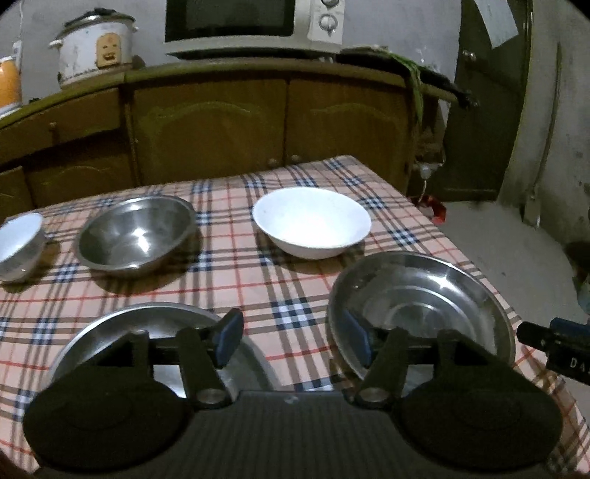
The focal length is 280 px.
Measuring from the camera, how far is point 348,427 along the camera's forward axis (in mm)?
49

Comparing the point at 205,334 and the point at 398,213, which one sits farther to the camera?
the point at 398,213

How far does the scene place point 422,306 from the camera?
29.6cm

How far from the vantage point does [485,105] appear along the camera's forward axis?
1.22 m

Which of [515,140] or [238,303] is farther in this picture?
[515,140]

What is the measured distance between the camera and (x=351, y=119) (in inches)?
25.38

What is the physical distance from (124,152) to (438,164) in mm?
1060

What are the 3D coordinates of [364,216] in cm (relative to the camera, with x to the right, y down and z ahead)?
(9.5, -4.8, 36.2)

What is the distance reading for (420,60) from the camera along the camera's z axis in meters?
0.85

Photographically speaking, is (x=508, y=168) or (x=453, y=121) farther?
(x=508, y=168)

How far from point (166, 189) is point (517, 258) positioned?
5.482 ft

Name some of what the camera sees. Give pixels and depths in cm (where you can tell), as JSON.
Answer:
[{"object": "small white bowl", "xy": [18, 240]}, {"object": "checked desk", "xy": [236, 258], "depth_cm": 34.9}]

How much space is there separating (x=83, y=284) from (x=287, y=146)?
1.807 ft

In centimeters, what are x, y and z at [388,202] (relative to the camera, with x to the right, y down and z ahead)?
(17.4, -9.1, 48.3)

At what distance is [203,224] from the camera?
1.319ft

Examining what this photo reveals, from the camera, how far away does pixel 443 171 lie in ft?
4.74

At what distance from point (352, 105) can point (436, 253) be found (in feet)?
1.50

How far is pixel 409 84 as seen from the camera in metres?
0.58
